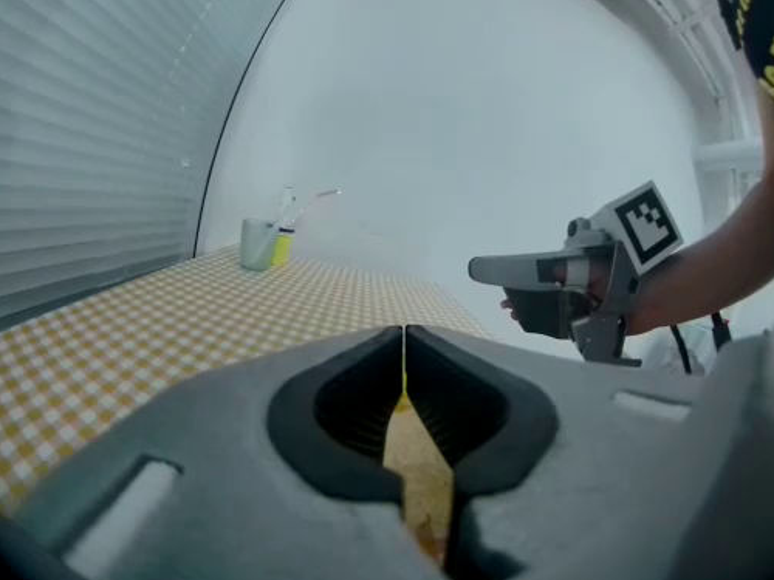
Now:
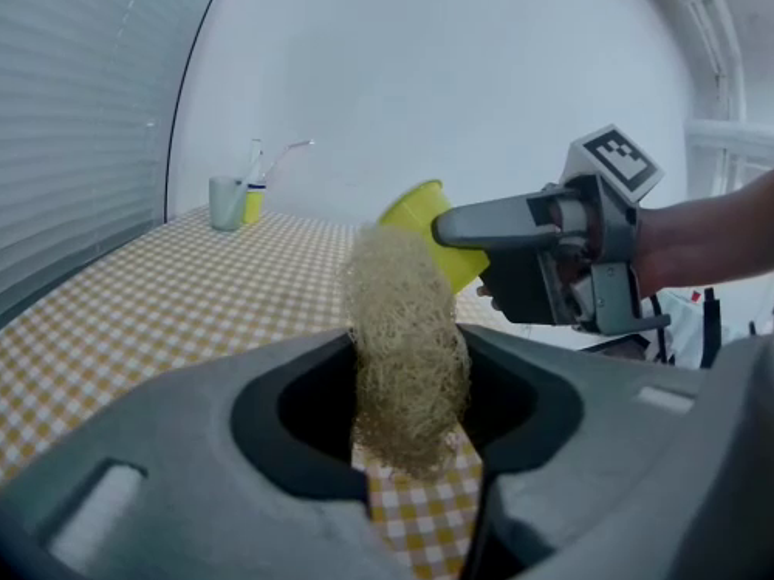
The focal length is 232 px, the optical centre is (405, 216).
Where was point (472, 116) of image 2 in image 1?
[491, 169]
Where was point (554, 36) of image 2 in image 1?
[562, 88]
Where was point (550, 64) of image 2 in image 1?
[560, 115]
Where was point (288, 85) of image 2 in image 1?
[320, 139]
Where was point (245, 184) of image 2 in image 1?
[276, 228]
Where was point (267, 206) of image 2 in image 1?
[295, 250]
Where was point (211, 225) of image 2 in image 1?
[240, 263]
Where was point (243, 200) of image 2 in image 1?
[273, 242]
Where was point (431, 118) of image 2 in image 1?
[451, 171]
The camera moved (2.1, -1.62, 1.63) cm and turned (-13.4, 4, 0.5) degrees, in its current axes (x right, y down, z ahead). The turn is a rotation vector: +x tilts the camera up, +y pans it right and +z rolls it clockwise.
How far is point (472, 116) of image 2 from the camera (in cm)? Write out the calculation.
Same point in image 1: (491, 169)
Lens distortion: small
With the camera's turn undone = (491, 169) rotated by (13.4, -4, -0.5) degrees = (478, 110)
Parallax in x = 478 - 472 = 6 px, too small to triangulate
Estimated depth ≈ 73.6 cm
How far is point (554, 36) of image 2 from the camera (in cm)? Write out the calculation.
Same point in image 1: (562, 88)
Lens distortion: too large to triangulate
Estimated depth ≈ 72.4 cm
